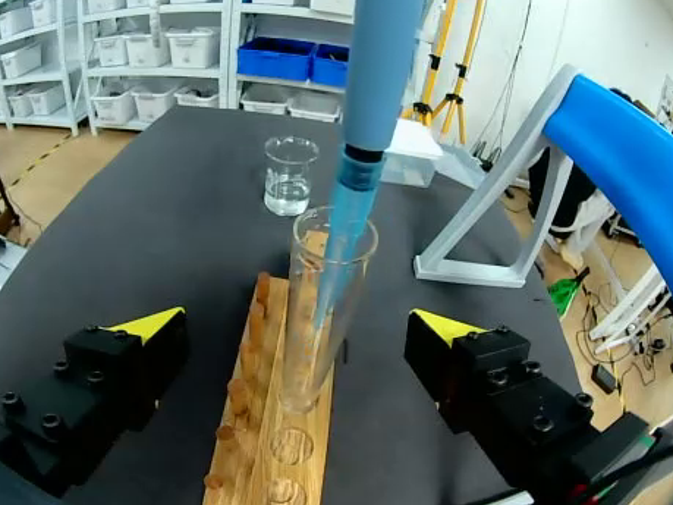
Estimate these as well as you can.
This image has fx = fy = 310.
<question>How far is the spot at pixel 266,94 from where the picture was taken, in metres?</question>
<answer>1.833 metres.</answer>
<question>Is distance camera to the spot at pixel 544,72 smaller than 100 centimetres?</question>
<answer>No.</answer>
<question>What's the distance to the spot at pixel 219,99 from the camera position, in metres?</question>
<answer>1.666 metres.</answer>
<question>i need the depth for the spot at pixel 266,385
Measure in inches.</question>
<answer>8.8 inches.</answer>
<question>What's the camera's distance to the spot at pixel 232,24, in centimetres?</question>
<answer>129.1 centimetres.</answer>
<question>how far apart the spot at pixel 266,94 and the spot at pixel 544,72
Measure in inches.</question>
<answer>90.6 inches.</answer>
